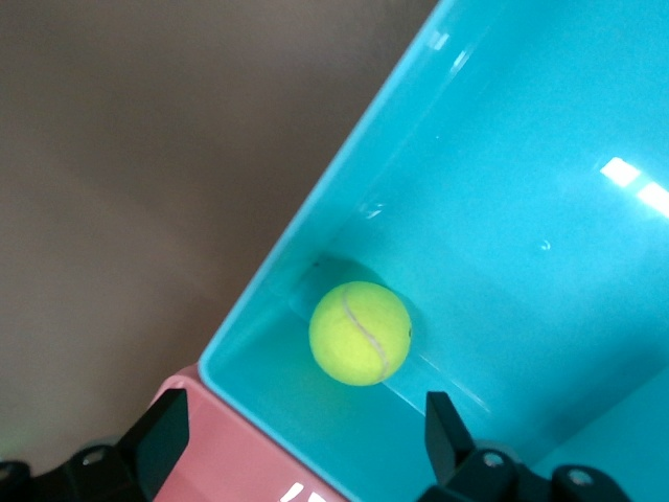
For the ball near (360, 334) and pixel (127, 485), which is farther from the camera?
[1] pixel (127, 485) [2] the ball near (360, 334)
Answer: [2]
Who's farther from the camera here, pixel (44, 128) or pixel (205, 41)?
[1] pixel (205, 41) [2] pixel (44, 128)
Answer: [2]
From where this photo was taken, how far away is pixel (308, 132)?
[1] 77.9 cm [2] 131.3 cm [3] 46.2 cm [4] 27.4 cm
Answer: [4]
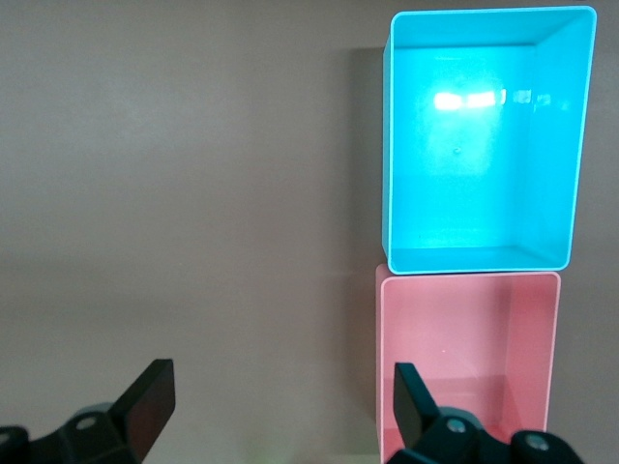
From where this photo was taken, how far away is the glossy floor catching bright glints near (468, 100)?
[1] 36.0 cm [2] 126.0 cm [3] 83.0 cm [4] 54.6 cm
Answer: [4]
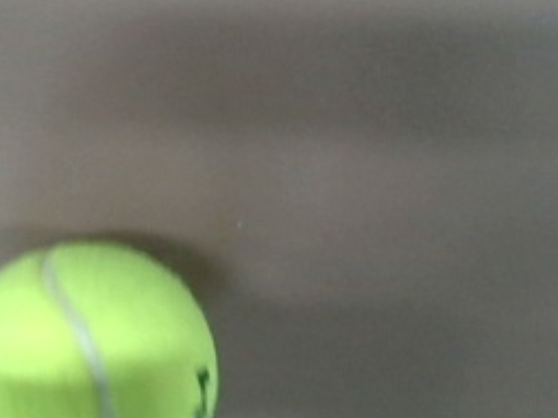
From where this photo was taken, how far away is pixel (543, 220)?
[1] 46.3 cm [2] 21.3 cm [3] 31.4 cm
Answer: [2]
